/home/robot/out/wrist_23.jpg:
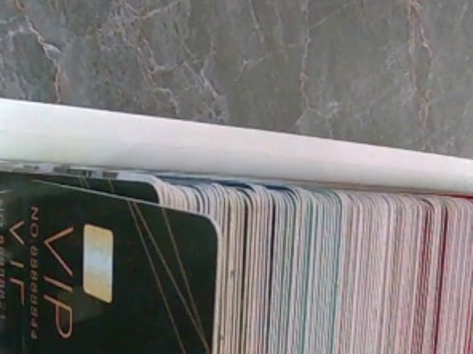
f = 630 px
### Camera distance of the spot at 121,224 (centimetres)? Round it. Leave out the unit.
9

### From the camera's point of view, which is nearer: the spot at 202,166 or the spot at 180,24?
spot at 202,166

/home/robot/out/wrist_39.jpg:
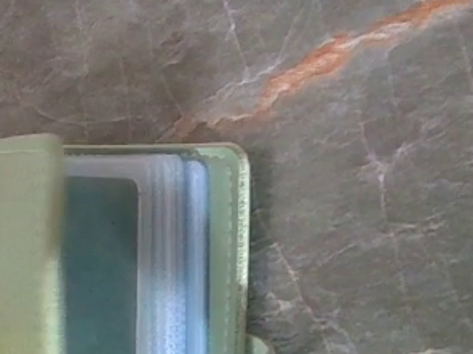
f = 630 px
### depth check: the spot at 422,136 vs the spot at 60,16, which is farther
spot at 60,16

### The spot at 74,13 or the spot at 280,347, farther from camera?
spot at 74,13

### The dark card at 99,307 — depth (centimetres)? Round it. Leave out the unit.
12

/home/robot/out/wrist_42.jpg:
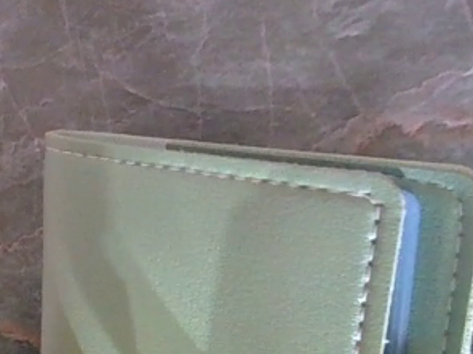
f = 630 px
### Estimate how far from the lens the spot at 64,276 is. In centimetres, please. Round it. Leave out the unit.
12

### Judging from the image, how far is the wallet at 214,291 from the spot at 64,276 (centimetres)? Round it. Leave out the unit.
3

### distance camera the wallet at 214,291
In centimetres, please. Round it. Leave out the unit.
10

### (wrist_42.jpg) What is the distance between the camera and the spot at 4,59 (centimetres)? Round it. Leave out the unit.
14

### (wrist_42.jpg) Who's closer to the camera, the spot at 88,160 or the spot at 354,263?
spot at 354,263

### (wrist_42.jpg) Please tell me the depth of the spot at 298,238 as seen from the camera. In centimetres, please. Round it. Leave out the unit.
9

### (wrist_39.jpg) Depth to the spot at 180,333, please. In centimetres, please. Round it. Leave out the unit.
13

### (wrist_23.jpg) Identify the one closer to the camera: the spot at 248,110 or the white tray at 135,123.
white tray at 135,123

